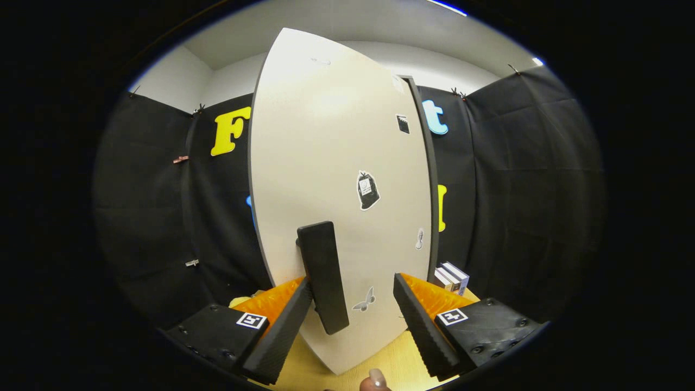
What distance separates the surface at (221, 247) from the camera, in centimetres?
73.5 cm.

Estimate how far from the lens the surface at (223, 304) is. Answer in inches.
26.8 in.

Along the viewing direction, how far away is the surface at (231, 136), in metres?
0.727 m.

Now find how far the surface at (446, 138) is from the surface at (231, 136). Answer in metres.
1.209 m.

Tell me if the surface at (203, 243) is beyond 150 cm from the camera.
No.

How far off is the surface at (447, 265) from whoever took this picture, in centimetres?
58.0 cm.

